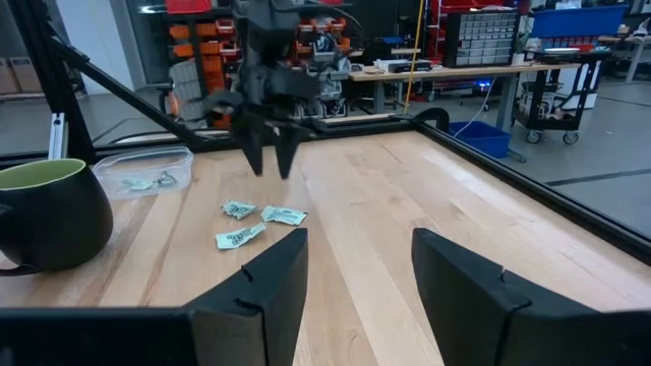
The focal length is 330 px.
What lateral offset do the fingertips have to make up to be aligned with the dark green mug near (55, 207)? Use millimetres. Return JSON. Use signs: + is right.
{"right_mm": -280}
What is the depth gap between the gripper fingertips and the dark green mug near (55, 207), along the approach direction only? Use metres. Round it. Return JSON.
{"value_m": 0.20}
